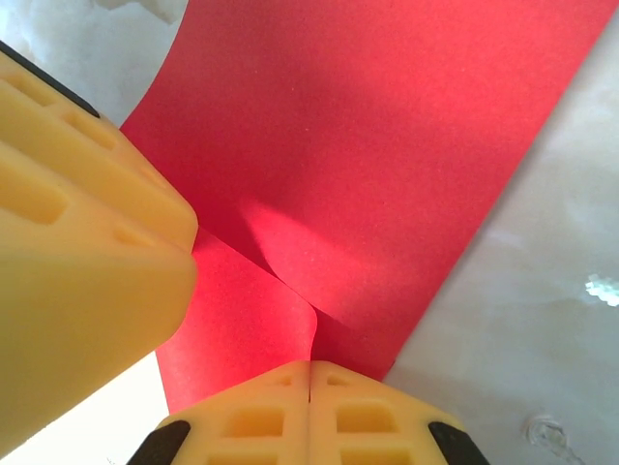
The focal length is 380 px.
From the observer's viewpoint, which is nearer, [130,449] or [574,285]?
[574,285]

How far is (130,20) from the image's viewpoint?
11.4 centimetres

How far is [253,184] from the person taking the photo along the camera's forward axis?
9.8cm

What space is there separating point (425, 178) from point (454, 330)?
0.033m

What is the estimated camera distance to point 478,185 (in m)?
0.077

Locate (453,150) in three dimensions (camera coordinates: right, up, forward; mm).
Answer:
(30, 18, 78)

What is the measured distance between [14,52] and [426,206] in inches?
3.60

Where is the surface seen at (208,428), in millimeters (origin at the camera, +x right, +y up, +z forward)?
(-17, -31, 61)

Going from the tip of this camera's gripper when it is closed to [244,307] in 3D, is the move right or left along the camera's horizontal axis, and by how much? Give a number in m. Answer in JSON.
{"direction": "left", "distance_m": 0.018}

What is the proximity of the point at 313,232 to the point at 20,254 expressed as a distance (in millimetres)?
62

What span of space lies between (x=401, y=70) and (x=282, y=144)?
0.105 feet

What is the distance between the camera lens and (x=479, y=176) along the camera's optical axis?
0.251 ft

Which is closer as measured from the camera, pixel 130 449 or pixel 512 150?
pixel 512 150

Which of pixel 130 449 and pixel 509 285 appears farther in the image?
pixel 130 449

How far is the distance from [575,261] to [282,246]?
6.2 cm

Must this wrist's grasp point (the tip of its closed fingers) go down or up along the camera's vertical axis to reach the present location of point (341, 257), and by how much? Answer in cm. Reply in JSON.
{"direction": "up", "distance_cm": 3.1}

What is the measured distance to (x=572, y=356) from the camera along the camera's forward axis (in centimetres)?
7.2

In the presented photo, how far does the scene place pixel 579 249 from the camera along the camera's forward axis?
0.233 ft

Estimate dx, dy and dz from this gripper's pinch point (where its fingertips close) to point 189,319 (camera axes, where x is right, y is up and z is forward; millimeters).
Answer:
(-35, 12, 14)

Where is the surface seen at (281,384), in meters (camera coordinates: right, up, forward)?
(-0.006, -0.030, 0.078)

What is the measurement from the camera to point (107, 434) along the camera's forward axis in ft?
0.419

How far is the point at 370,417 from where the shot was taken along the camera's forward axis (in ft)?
0.232

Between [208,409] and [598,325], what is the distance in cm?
7.3

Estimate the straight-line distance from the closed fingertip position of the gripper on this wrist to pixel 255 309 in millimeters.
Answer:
23

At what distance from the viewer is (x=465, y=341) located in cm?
8.0
